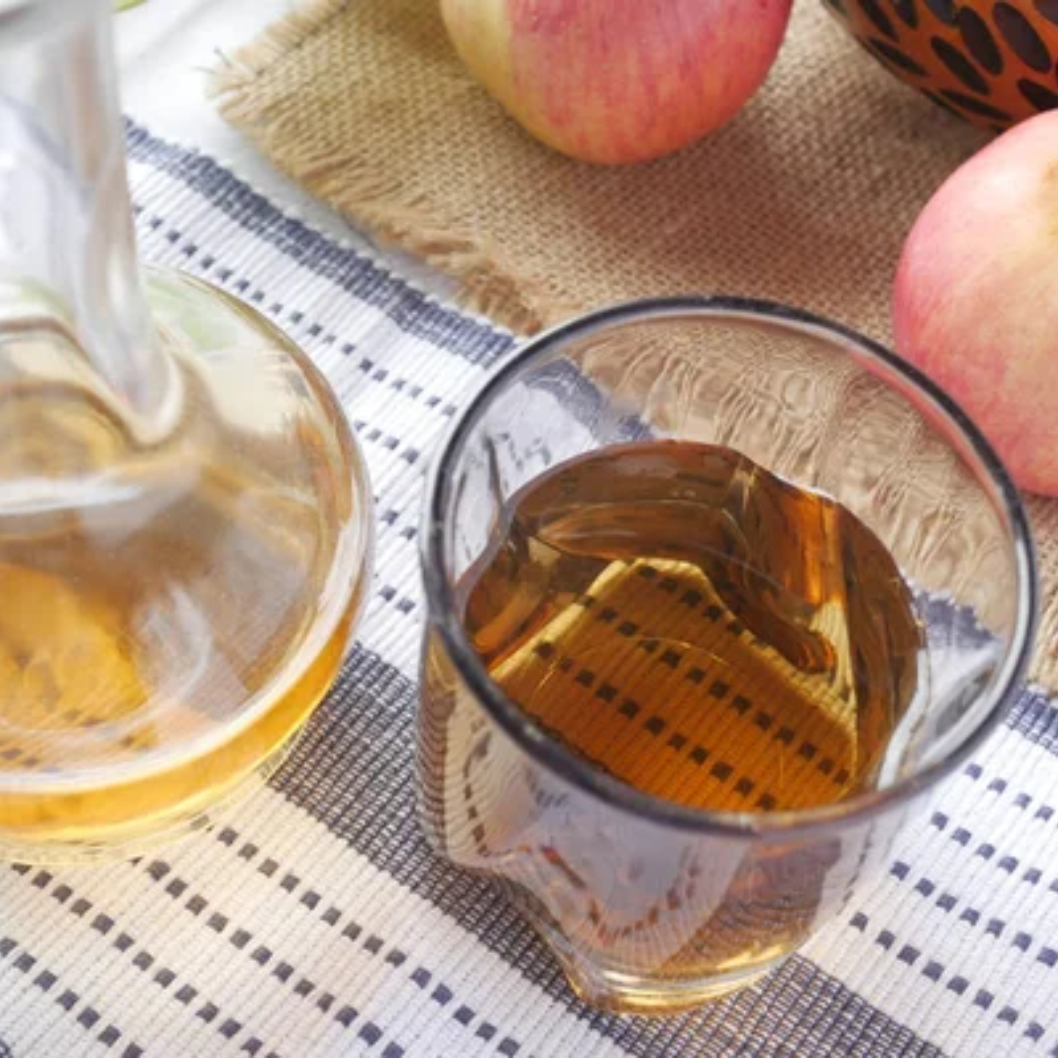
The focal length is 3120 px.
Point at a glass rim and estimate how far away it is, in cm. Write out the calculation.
Pixel: (622, 789)
Opposite edges: (427, 519), (1035, 625)
Span in the image = sqrt((1035 - 427)**2 + (625 - 519)**2) = 617 px
Physical span ~ 8.3 cm
Distance = focal length * physical span / span in the image = 3120 * 8.3 / 617 = 42.0 cm
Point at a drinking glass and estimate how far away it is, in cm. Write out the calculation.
Pixel: (614, 834)
Opposite edges: (588, 998), (821, 321)
Span in the image = sqrt((821 - 588)**2 + (998 - 321)**2) = 716 px
Physical span ~ 10.4 cm
Distance = focal length * physical span / span in the image = 3120 * 10.4 / 716 = 45.3 cm
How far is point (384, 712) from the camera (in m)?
0.511
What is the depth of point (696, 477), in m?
0.484
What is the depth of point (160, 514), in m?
0.447
